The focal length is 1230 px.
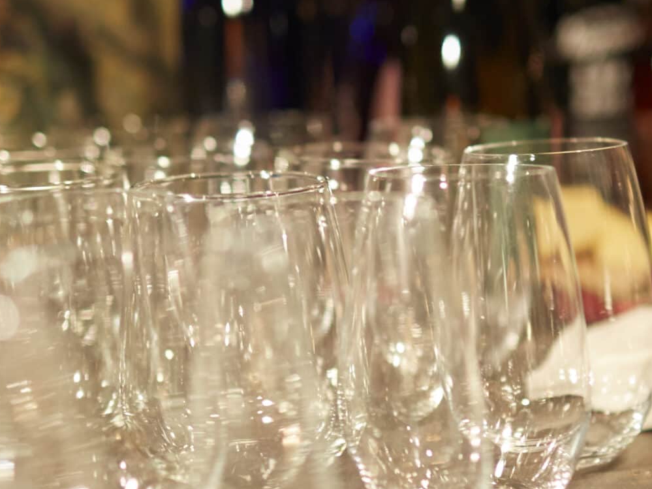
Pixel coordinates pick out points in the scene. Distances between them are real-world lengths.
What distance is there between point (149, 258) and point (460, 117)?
1.78 ft

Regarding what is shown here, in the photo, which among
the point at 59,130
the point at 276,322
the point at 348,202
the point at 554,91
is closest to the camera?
the point at 276,322

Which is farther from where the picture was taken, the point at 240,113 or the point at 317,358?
the point at 240,113

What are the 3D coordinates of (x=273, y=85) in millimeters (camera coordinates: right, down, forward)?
(-45, -139, 1102)

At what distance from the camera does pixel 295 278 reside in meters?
0.43

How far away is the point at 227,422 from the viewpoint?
1.43 ft

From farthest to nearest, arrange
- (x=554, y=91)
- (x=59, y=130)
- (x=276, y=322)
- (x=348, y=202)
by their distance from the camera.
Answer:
(x=554, y=91) → (x=59, y=130) → (x=348, y=202) → (x=276, y=322)

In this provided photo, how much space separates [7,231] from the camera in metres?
0.47

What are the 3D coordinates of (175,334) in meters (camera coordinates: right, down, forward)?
(-0.06, 0.03, 0.46)

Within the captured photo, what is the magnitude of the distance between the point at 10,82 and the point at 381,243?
602 millimetres

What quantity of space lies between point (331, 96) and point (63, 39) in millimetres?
254

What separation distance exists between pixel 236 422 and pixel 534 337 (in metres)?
0.15

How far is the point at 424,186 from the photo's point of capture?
47cm

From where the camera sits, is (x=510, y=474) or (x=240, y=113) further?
(x=240, y=113)

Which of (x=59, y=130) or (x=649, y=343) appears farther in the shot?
(x=59, y=130)

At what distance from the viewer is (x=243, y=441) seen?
450 millimetres

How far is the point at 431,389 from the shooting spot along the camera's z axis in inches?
17.9

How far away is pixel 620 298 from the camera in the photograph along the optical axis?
591 mm

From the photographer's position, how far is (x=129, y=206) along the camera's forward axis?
1.61ft

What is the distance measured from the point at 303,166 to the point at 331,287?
0.68ft

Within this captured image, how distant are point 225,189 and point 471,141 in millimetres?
331

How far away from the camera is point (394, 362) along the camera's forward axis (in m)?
0.47

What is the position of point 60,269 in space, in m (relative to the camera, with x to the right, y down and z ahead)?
(-0.10, 0.01, 0.49)
